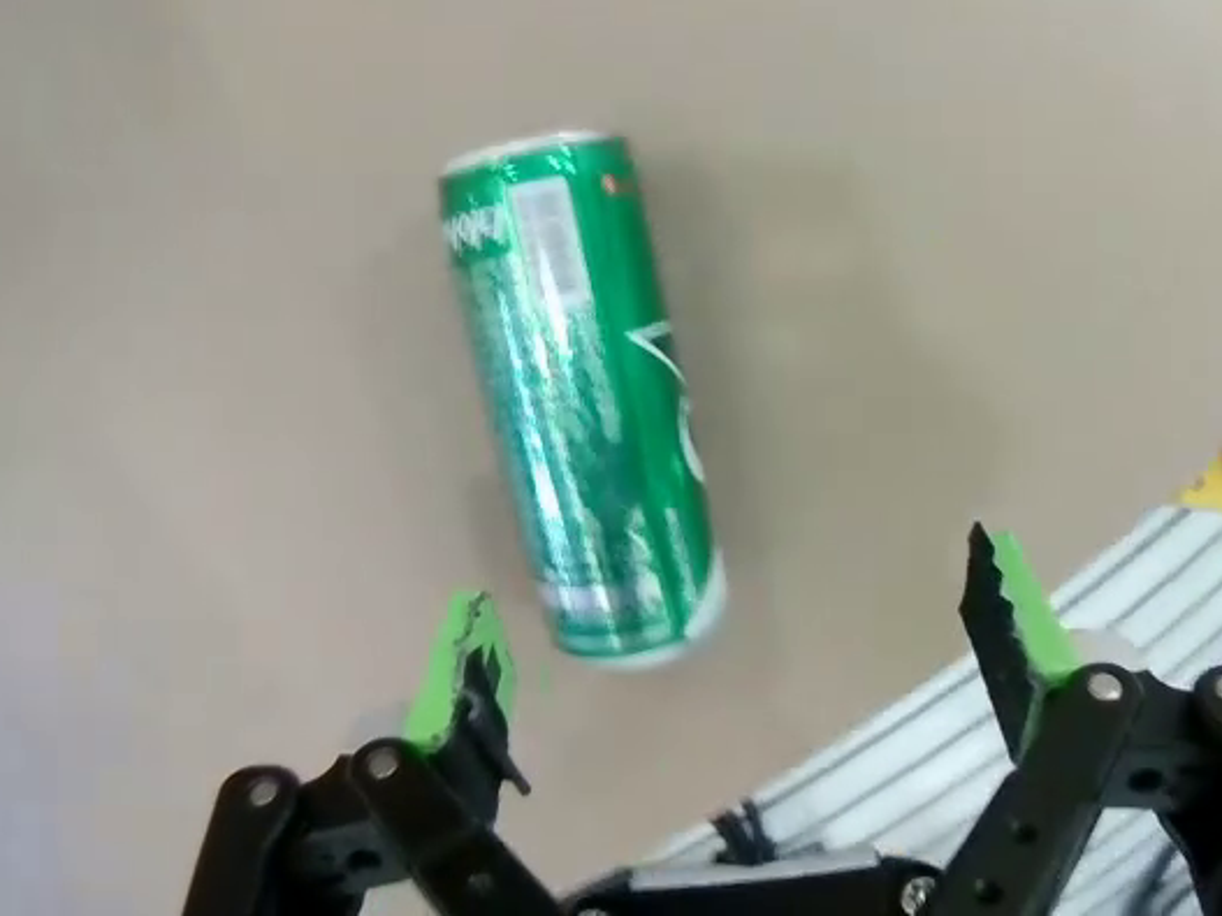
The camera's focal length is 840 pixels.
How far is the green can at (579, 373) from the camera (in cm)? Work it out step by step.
Real size ≈ 13.4 cm
Opposite edges: (525, 141), (648, 664)
Size in the image = √((648 − 525)² + (664 − 141)²) = 537 px
Depth = focal length × real size / size in the image = 840 × 13.4 / 537 = 21.0 cm
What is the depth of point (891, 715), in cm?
42.0
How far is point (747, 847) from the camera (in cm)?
41.8
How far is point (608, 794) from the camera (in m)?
0.27
